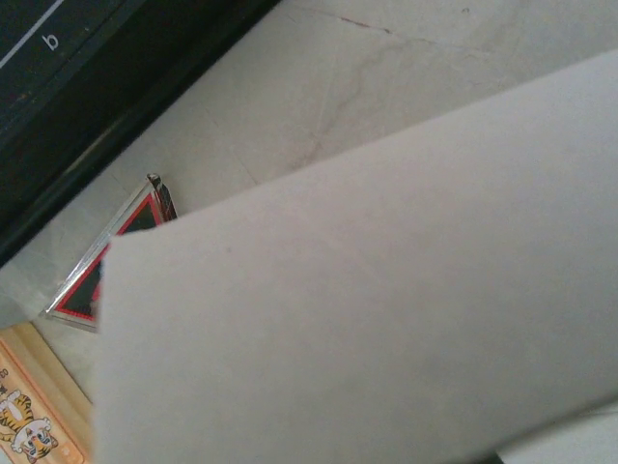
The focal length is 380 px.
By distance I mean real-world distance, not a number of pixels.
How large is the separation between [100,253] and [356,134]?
10.0cm

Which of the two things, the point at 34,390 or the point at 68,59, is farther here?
the point at 34,390

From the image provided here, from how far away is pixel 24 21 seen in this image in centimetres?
9.9

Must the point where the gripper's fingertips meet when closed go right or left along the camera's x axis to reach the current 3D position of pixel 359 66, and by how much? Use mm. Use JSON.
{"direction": "right", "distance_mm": 18}

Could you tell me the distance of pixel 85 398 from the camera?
14.7cm

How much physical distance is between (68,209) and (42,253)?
0.021m

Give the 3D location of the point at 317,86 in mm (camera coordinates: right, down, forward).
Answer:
(5, -50, 129)

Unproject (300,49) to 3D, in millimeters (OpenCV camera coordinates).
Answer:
(-1, -63, 129)

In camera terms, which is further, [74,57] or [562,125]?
[562,125]

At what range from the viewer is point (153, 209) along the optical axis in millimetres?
133

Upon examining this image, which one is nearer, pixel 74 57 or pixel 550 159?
pixel 74 57

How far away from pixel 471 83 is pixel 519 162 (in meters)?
0.030

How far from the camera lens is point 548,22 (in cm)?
11.7

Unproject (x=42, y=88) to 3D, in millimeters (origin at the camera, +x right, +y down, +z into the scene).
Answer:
(-69, -38, 99)

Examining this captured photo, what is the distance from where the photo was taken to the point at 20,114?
10.1cm

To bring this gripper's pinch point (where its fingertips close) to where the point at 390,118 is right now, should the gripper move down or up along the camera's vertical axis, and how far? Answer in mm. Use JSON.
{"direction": "up", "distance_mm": 73}

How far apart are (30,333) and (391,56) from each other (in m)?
0.168

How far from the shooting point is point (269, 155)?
133 mm

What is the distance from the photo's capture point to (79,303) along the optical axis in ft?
0.455

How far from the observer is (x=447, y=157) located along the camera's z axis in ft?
0.404

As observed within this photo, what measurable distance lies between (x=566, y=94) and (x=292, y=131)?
0.288 feet

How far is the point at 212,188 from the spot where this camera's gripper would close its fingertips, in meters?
0.075

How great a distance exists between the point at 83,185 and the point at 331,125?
0.313 ft

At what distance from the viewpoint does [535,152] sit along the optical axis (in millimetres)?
119

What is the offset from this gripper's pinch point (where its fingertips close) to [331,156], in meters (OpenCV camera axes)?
(0.009, -0.061, 0.036)
